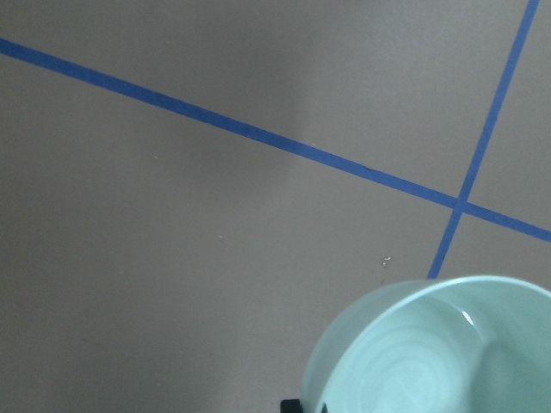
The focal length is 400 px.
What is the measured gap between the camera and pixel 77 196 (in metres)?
0.303

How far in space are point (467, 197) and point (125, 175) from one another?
0.962 feet

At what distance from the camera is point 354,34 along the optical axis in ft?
1.044

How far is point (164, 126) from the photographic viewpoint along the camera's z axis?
0.305 m

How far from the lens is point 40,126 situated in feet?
0.953

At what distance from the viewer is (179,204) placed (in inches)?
12.48

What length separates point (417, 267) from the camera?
0.361 meters

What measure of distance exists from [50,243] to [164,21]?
18.8 centimetres

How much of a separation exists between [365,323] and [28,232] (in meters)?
0.264

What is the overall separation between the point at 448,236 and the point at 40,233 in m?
0.339

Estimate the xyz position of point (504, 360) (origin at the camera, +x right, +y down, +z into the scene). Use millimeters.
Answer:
(111, 74, 193)

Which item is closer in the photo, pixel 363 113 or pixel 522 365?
pixel 522 365

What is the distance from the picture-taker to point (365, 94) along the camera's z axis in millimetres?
328

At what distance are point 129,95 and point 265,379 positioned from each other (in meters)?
0.262

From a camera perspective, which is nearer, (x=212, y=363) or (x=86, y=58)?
(x=86, y=58)

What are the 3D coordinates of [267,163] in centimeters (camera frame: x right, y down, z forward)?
(-0.7, -3.6, 32.4)

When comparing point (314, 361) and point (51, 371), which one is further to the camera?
point (51, 371)

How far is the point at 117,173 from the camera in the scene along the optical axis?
1.001 feet

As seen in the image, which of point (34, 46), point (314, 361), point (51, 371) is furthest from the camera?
point (51, 371)

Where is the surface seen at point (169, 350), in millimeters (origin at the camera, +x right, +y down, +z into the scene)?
(-89, 119, 334)

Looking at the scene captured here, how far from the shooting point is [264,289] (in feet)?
1.117

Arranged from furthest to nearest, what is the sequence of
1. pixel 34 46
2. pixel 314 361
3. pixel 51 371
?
pixel 51 371
pixel 34 46
pixel 314 361

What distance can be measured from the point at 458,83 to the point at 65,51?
311 millimetres
